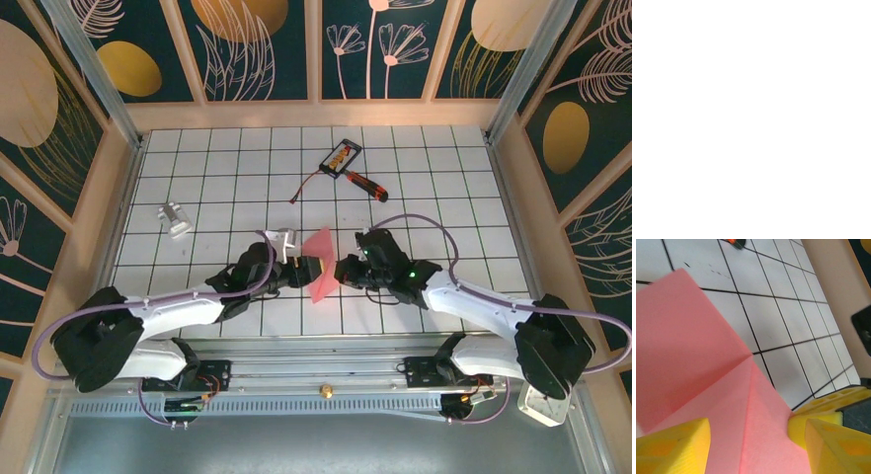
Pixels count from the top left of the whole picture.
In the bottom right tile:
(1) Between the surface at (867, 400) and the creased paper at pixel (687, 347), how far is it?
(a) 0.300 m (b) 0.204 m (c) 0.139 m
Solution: (c) 0.139 m
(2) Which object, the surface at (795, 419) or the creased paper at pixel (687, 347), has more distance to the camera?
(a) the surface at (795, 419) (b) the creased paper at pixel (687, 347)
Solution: (b) the creased paper at pixel (687, 347)
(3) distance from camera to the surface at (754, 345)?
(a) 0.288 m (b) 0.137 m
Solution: (a) 0.288 m
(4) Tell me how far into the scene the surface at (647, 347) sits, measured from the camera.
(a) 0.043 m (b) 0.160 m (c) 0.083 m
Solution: (b) 0.160 m
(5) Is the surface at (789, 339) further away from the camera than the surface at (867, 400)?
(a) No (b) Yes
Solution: (b) Yes
